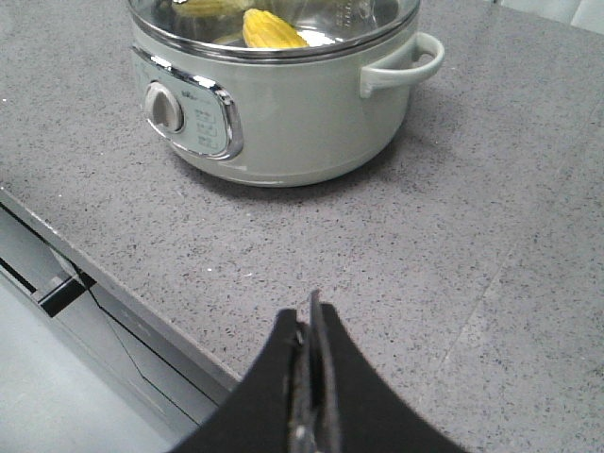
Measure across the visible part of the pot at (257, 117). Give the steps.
Real size ≈ 22.4 cm
Opposite edges: (139, 92), (409, 92)
Size in the image = 409 − 139 = 270 px
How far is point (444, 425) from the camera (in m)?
0.283
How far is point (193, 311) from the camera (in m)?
0.335
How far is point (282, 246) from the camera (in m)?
0.374
